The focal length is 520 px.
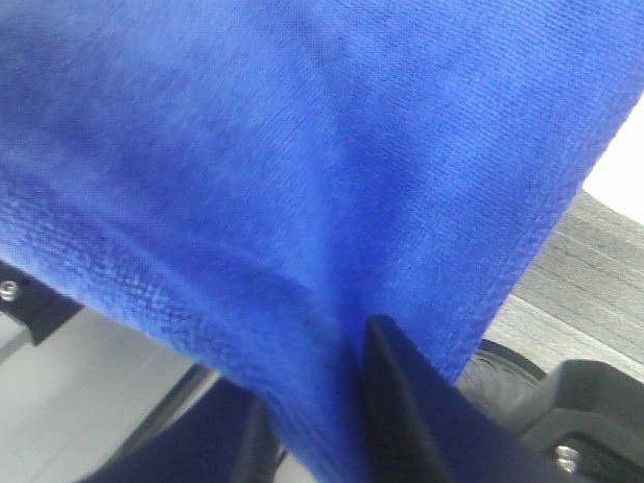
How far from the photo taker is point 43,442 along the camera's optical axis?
0.348 meters

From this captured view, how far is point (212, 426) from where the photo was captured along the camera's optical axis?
0.076 metres

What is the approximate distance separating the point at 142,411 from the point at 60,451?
5.6cm

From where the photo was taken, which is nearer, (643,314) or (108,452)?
(108,452)

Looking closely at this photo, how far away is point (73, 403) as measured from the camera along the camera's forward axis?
1.206 ft

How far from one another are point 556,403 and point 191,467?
0.632ft

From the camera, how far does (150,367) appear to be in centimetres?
40.5

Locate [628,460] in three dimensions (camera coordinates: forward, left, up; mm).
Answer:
(208, -120, -85)

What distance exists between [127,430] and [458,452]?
35.4 cm

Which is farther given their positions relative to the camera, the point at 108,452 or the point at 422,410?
the point at 108,452

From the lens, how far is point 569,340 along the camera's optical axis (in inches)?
43.84

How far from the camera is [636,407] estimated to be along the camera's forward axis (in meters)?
0.210

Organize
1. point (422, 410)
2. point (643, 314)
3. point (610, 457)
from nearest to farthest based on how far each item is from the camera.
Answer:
point (422, 410) < point (610, 457) < point (643, 314)

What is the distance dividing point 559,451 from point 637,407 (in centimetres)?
3.5

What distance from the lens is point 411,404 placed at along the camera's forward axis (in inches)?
3.32

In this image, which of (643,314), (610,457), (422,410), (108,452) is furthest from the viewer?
(643,314)

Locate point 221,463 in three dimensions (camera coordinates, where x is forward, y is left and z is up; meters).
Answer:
(0.068, 0.013, -0.028)

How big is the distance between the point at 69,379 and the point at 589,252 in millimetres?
923

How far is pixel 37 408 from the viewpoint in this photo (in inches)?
14.02

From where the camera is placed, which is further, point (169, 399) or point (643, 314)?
point (643, 314)

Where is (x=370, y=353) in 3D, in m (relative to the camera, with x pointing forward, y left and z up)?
(0.110, -0.010, -0.023)

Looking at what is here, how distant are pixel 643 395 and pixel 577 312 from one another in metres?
0.943

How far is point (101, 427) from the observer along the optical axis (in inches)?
14.43
